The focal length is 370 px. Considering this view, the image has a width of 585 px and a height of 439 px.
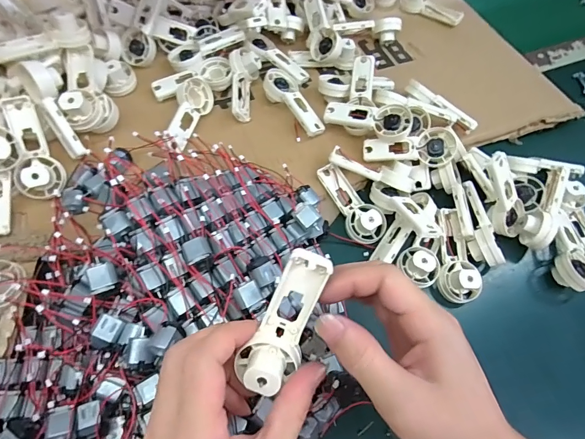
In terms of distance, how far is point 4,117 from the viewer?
342 millimetres

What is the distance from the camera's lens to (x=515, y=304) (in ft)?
1.403

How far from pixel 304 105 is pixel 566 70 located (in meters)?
0.383

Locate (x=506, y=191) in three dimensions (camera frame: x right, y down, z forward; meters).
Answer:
(0.210, -0.027, 0.367)

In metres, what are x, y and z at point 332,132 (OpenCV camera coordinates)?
(0.046, -0.100, 0.429)

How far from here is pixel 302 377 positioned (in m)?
0.216

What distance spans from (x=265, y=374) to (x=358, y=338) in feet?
0.186

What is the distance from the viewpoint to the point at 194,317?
275 millimetres

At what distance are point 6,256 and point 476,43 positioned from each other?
61.7 centimetres

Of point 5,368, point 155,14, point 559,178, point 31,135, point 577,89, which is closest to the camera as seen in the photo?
point 5,368

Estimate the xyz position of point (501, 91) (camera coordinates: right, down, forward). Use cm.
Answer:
(27.7, -16.9, 49.6)

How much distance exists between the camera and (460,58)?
535 mm

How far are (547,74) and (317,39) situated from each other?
32.1 cm

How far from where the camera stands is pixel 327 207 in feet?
1.303

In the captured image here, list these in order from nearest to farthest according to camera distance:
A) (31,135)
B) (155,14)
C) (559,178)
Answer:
(31,135), (559,178), (155,14)

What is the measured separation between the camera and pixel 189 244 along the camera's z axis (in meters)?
0.280

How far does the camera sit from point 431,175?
0.407m

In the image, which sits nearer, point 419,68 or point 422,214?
point 422,214

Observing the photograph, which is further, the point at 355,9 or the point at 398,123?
the point at 355,9

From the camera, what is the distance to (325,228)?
0.379 metres

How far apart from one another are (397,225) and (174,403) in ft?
0.875

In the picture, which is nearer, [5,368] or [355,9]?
[5,368]

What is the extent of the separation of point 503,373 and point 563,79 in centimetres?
39.8
